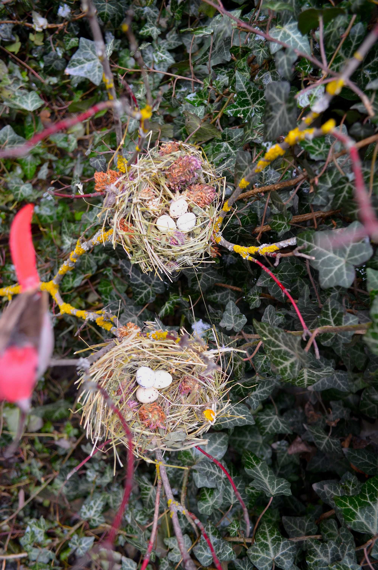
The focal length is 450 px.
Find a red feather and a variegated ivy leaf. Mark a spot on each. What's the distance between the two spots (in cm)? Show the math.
Red feather: at (24, 248), depth: about 26.8 cm
Variegated ivy leaf: at (334, 255), depth: about 36.4 cm
Difference in the image plane: about 21.6 cm
Depth difference = 36.4 - 26.8 = 9.6 cm
Straight-line distance = sqrt(difference in the image plane^2 + depth difference^2) = sqrt(21.6^2 + 9.6^2) = 23.6 cm
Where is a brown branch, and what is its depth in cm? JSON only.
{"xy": [301, 219], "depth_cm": 43.4}
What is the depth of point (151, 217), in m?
0.409
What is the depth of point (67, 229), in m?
0.564
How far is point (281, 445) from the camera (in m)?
0.548
